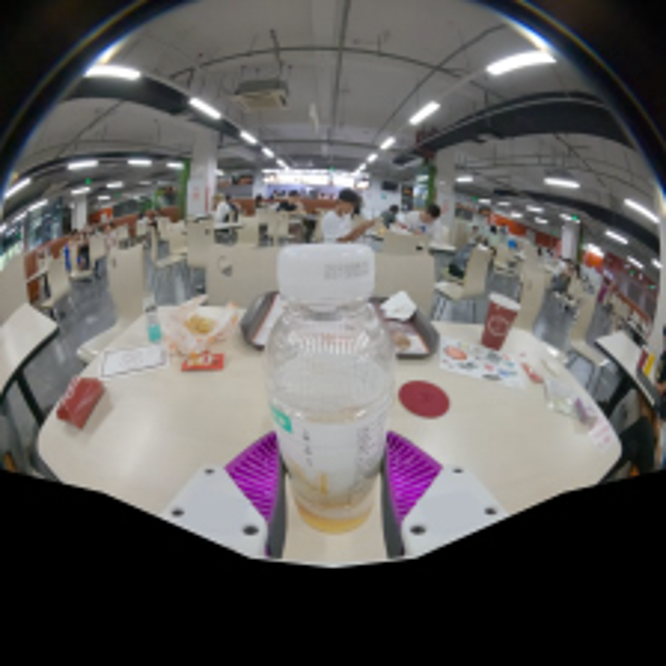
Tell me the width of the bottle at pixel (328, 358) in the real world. 4.6 cm
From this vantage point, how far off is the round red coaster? 39.6 cm
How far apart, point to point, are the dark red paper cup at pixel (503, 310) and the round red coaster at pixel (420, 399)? 32.6 cm
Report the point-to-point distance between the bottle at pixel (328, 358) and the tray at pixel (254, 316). 50.9 cm
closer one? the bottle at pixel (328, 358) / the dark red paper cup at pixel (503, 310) The bottle
